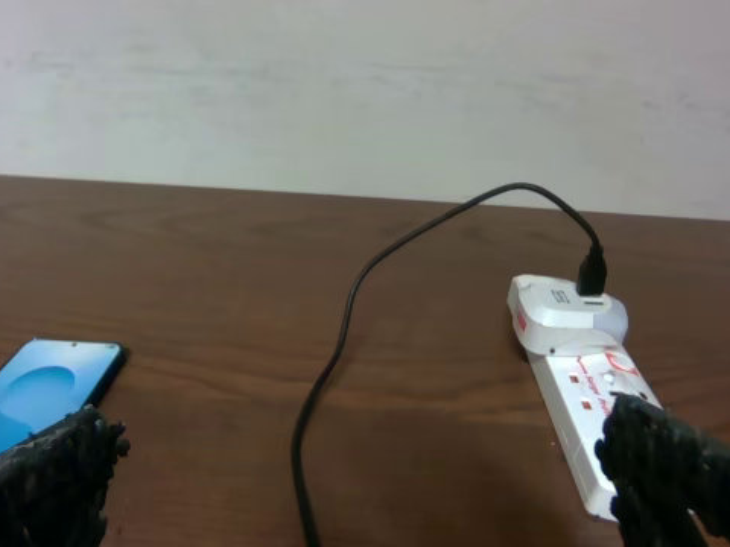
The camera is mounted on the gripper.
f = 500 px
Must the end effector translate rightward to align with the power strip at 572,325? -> Yes.
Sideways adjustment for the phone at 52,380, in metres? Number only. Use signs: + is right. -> -0.193
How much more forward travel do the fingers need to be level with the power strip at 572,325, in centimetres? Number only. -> 20.2
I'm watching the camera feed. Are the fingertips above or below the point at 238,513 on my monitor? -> Above.
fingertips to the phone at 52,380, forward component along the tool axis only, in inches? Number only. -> 7.5
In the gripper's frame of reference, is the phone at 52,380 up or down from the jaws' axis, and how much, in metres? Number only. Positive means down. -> 0.128
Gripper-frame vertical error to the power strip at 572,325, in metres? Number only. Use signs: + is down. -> 0.092
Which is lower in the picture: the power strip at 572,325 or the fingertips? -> The fingertips.
